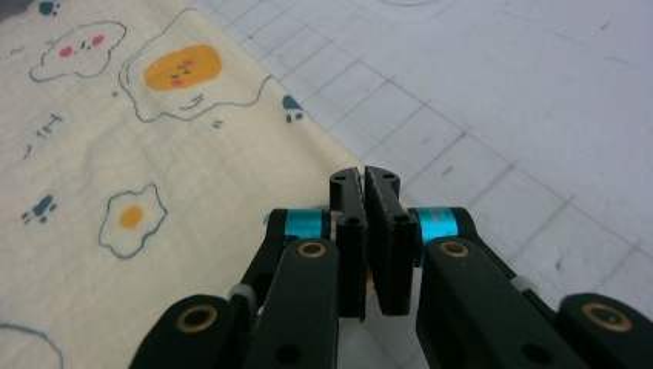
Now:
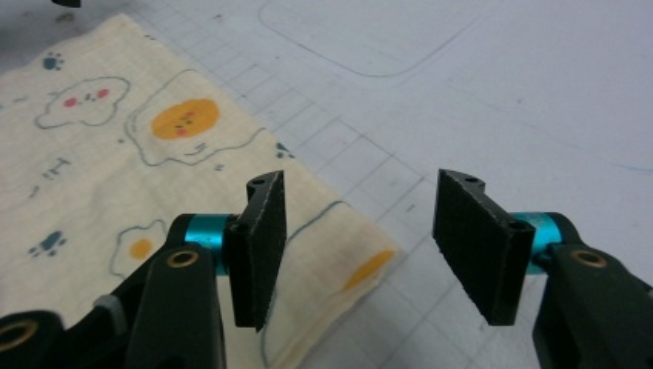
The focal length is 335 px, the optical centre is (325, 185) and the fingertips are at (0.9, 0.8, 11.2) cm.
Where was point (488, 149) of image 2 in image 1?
[555, 94]
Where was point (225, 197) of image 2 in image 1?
[223, 159]
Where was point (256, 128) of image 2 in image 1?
[262, 77]
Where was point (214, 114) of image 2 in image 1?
[216, 63]
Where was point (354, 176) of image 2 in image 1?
[378, 130]
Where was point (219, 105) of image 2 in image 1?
[221, 51]
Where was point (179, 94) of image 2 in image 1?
[178, 39]
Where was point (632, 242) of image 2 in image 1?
out of view
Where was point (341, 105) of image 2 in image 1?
[364, 43]
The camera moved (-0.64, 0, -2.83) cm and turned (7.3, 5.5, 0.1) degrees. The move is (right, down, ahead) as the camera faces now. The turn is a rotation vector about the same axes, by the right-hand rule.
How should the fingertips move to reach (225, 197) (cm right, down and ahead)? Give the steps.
Same point in image 1: (223, 159)
Lens distortion: small
Corrected for the turn = (223, 159) rotated by (-7.3, -5.5, -0.1) degrees = (187, 202)
Shift in x = 187 − 225 = -38 px
Pixels from centre = 187 − 325 = -138 px
Depth = (focal length × move right − pixels from centre × move ahead) / shift = (335 × (-0.64) − (-138) × (-2.83)) / (-38) = (-214.4 − 390.54) / (-38) = -604.94 / (-38) = 15.9 cm
Right of the camera = (x − centre x) × depth / focal length = (225 − 325) × 15.9 / 335 = -4.7 cm
Down from the camera = (y − centre y) × depth / focal length = (197 − 185) × 15.9 / 335 = 0.6 cm
Offset = (right, down, depth) − fingertips = (-4.7, 0.6, 15.9) − (0.9, 0.8, 11.2) = (-5.6, -0.2, 4.7) cm
Would closing now pinch that exact spot? no
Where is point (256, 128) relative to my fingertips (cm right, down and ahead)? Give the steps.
Same point in image 1: (262, 77)
Lens distortion: small
Corrected for the turn = (262, 77) rotated by (-7.3, -5.5, -0.1) degrees = (230, 121)
Shift in x = 230 − 256 = -26 px
Pixels from centre = 230 − 325 = -95 px
Depth = (focal length × move right − pixels from centre × move ahead) / shift = (335 × (-0.64) − (-95) × (-2.83)) / (-26) = (-214.4 − 268.85) / (-26) = -483.25 / (-26) = 18.6 cm
Right of the camera = (x − centre x) × depth / focal length = (256 − 325) × 18.6 / 335 = -3.8 cm
Down from the camera = (y − centre y) × depth / focal length = (128 − 185) × 18.6 / 335 = -3.2 cm
Offset = (right, down, depth) − fingertips = (-3.8, -3.2, 18.6) − (0.9, 0.8, 11.2) = (-4.7, -4.0, 7.4) cm
Would closing now pinch that exact spot? no
